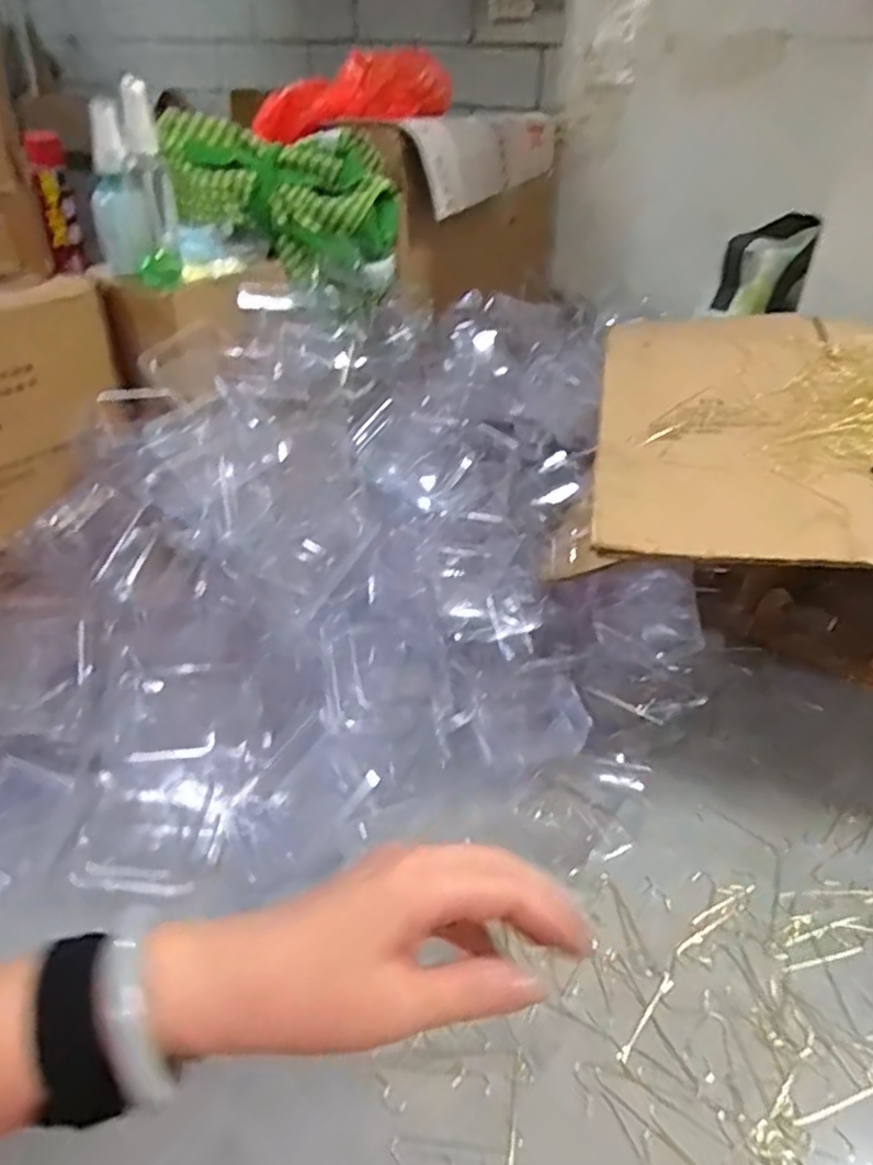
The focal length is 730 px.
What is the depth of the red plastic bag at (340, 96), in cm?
74.8
